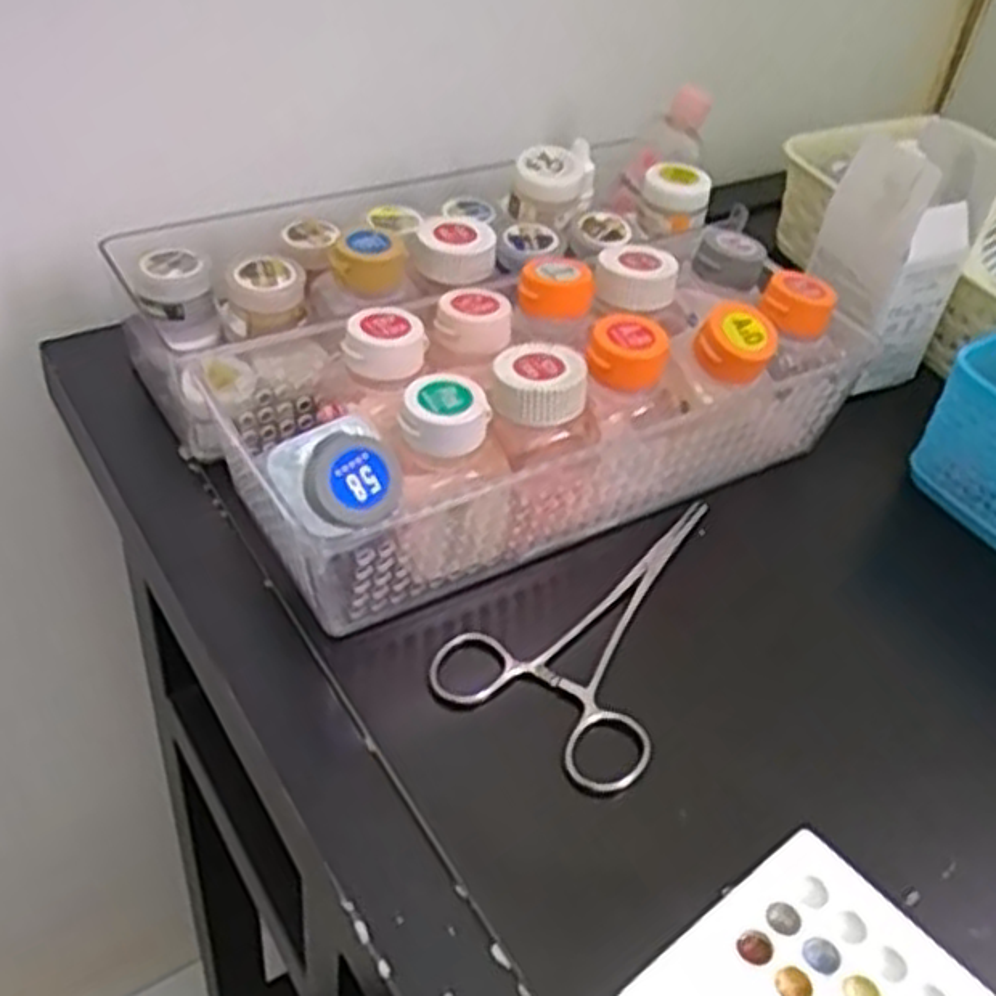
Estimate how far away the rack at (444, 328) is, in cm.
47.4
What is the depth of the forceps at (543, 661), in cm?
40.5
